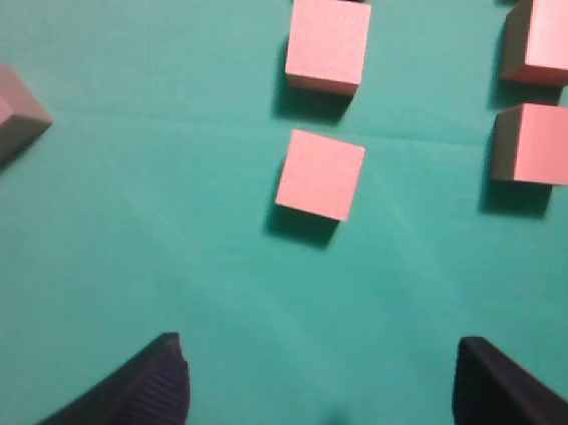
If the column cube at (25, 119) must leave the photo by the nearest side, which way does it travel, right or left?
Left

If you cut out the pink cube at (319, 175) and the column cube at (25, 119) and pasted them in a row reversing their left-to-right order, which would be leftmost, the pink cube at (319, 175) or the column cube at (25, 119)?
The pink cube

